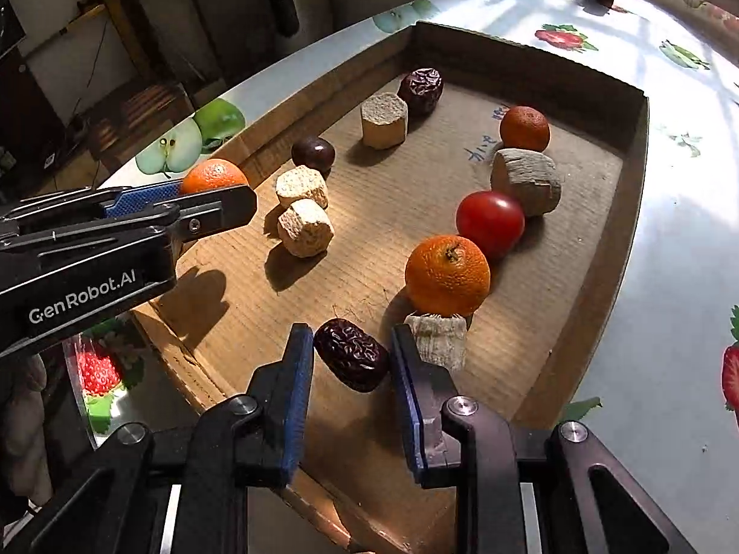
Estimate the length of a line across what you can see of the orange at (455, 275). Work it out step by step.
Actual size ≈ 3.3 cm
Edge pixels: (405, 275), (490, 275)
Size in the image = 490 − 405 = 85 px
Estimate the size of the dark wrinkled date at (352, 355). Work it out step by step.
Actual size ≈ 2.5 cm
Edge pixels: (318, 330), (382, 378)
Size in the image = √((382 − 318)² + (378 − 330)²) = 80 px
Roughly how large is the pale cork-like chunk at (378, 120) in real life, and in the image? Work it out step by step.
Actual size ≈ 2.7 cm
Edge pixels: (361, 122), (407, 118)
Size in the image = √((407 − 361)² + (122 − 118)²) = 46 px
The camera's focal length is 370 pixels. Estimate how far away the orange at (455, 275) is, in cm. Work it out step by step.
Depth = focal length × actual size / size in the image = 370 × 3.3 / 85 = 14.4 cm
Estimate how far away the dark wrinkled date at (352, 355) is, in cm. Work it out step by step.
Depth = focal length × actual size / size in the image = 370 × 2.5 / 80 = 11.6 cm
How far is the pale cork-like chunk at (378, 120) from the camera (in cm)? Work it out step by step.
Depth = focal length × actual size / size in the image = 370 × 2.7 / 46 = 21.7 cm
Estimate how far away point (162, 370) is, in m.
0.157
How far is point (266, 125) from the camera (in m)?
0.216
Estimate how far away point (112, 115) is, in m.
1.025
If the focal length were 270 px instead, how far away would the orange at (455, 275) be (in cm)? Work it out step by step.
Depth = focal length × actual size / size in the image = 270 × 3.3 / 85 = 10.5 cm
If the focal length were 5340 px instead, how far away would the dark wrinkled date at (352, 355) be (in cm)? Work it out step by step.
Depth = focal length × actual size / size in the image = 5340 × 2.5 / 80 = 166.9 cm
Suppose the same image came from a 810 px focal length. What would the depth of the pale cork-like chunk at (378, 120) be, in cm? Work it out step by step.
Depth = focal length × actual size / size in the image = 810 × 2.7 / 46 = 47.5 cm
